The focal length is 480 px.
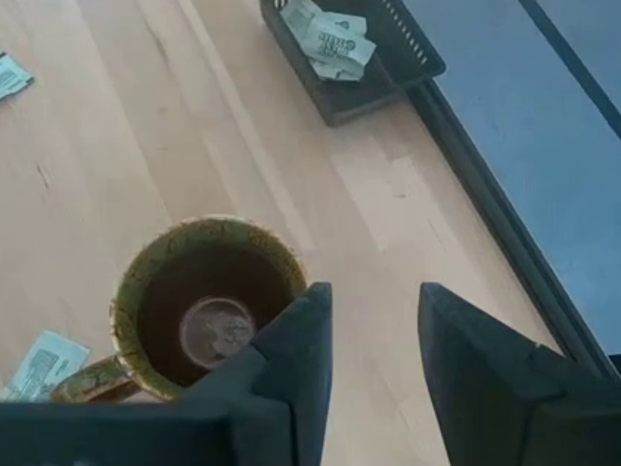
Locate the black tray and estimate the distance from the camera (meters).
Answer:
(357,75), 0.431 meters

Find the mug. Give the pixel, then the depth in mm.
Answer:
[208, 313], 342 mm

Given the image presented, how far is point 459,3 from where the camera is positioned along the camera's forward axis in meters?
1.697

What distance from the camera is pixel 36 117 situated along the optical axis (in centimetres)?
37.7

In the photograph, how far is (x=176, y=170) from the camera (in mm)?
383

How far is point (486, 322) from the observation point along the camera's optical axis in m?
0.084

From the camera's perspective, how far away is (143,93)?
40.0cm

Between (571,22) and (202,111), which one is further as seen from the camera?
(571,22)

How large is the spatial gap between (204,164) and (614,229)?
1528 millimetres

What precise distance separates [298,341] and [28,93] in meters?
0.402

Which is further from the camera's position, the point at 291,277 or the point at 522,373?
the point at 291,277

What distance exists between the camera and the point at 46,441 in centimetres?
3.4

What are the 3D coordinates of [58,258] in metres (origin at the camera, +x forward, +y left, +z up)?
(0.346, 0.183, -0.019)

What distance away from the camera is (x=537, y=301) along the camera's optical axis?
0.394m

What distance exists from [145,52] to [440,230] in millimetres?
299

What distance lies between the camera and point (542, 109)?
1.598m

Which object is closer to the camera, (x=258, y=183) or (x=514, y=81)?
(x=258, y=183)

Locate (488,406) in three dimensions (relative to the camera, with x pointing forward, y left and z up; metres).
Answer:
(0.069, -0.026, -0.025)

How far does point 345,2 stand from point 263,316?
31.7 centimetres
